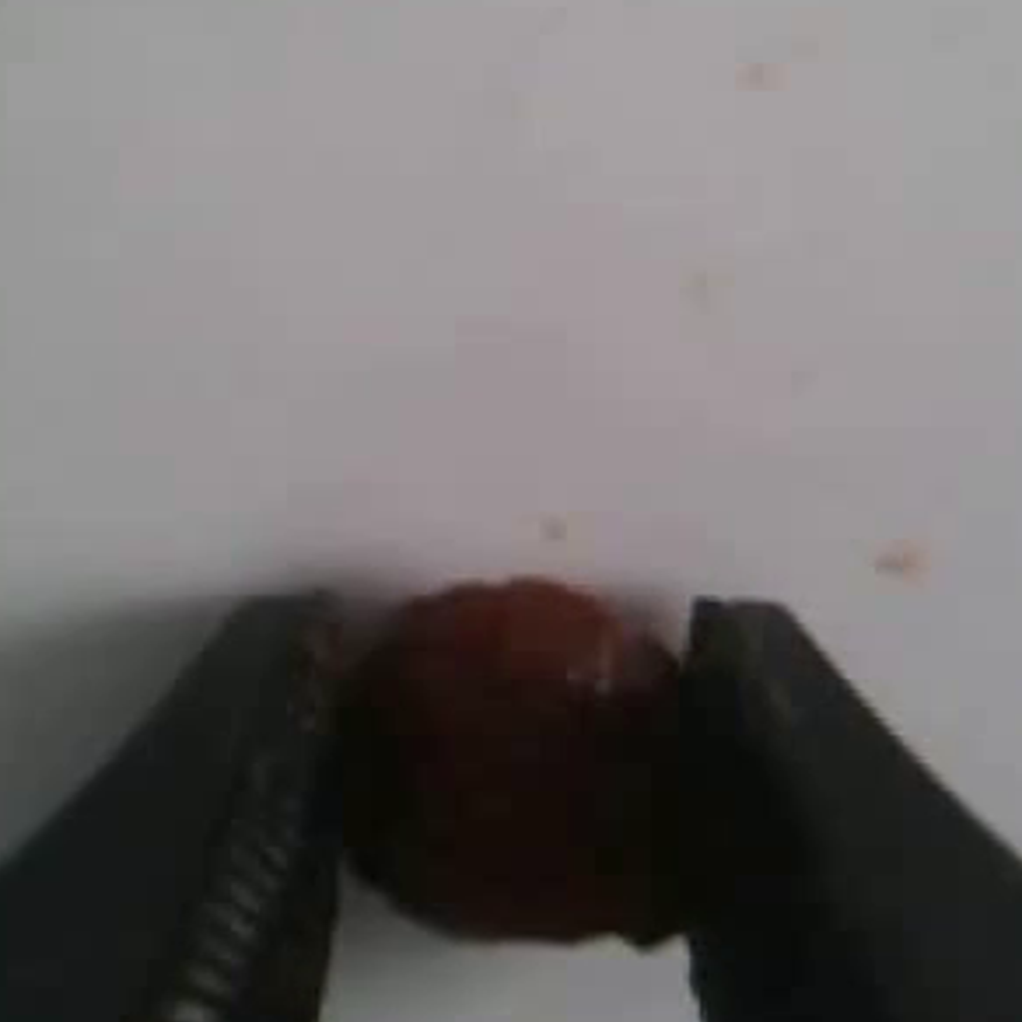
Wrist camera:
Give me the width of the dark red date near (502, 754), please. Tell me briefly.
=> Probably around 2.1cm.
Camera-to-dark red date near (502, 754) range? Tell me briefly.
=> Somewhere near 10.5cm.
